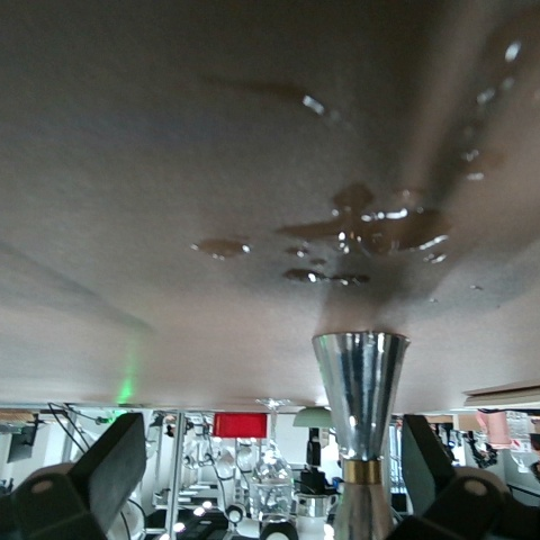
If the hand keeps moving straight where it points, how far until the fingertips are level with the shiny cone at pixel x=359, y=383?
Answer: 7 millimetres
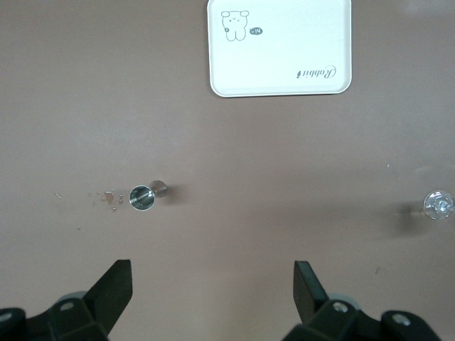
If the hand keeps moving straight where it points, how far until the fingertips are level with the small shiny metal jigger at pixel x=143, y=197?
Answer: 351 millimetres
